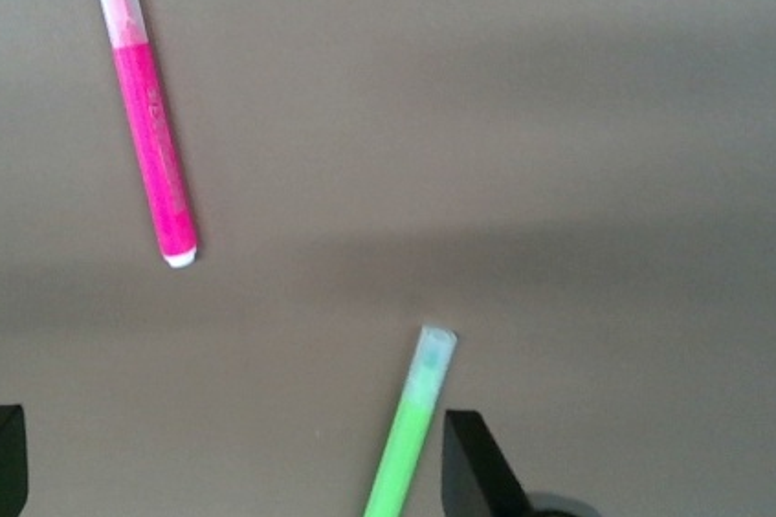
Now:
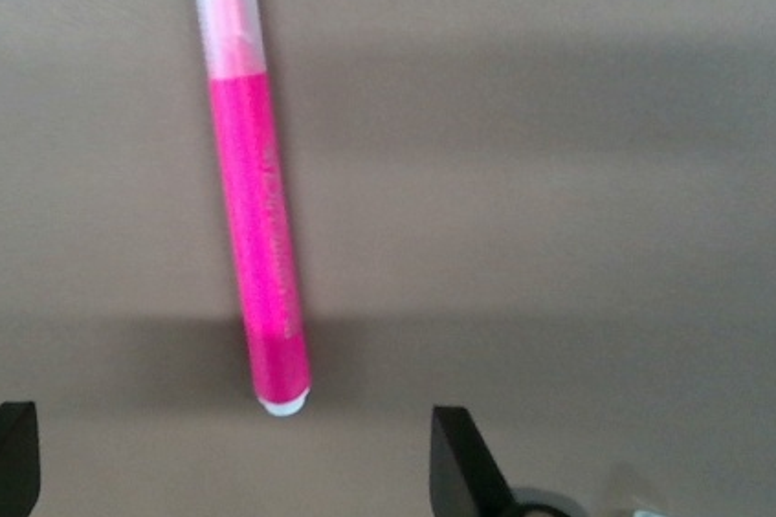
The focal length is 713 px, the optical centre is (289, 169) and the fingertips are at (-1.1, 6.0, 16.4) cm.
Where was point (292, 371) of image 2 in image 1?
[181, 235]
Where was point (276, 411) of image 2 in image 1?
[176, 262]
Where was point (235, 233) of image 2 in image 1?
[137, 148]
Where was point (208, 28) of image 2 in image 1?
[107, 17]
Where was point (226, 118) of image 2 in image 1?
[123, 74]
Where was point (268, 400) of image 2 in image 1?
[168, 255]
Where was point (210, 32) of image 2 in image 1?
[108, 19]
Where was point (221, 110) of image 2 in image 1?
[120, 70]
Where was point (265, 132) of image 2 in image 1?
[149, 80]
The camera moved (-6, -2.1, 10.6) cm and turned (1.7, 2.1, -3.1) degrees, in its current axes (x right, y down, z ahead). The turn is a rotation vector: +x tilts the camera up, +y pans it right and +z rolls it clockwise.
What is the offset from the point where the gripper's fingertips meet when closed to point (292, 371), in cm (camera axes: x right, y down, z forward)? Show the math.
In image 1: (181, 235)
Lens distortion: small
Corrected for the turn = (181, 235) rotated by (-1.7, -2.1, 3.1) degrees = (150, 250)
Parallax in x = 150 - 292 = -142 px
Pixels from centre = 150 - 289 = -139 px
Depth = (focal length · move right - pixels from centre · move ahead) / parallax = (713 · (-6) - (-139) · 10.6) / (-142) = (-4278 - (-1473.4)) / (-142) = -2804.6 / (-142) = 19.8 cm
Right of the camera = (x - centre x) · depth / focal length = (292 - 289) · 19.8 / 713 = 0.1 cm
Down from the camera = (y - centre y) · depth / focal length = (371 - 169) · 19.8 / 713 = 5.6 cm
Offset = (right, down, depth) - fingertips = (0.1, 5.6, 19.8) - (-1.1, 6.0, 16.4) = (1.2, -0.4, 3.4) cm
Between the fingers? no
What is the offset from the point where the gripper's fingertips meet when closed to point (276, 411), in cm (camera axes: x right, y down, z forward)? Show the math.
In image 1: (176, 262)
Lens distortion: small
Corrected for the turn = (176, 262) rotated by (-1.7, -2.1, 3.1) degrees = (143, 277)
Parallax in y = 277 - 411 = -134 px
Pixels from centre = 277 - 169 = 108 px
Depth = (focal length · move down - pixels from centre · move ahead) / parallax = (713 · (-2.1) - 108 · 10.6) / (-134) = (-1497.3 - 1144.8) / (-134) = -2642.1 / (-134) = 19.7 cm
Right of the camera = (x - centre x) · depth / focal length = (276 - 289) · 19.7 / 713 = -0.4 cm
Down from the camera = (y - centre y) · depth / focal length = (411 - 169) · 19.7 / 713 = 6.7 cm
Offset = (right, down, depth) - fingertips = (-0.4, 6.7, 19.7) - (-1.1, 6.0, 16.4) = (0.7, 0.7, 3.3) cm
Between the fingers? no
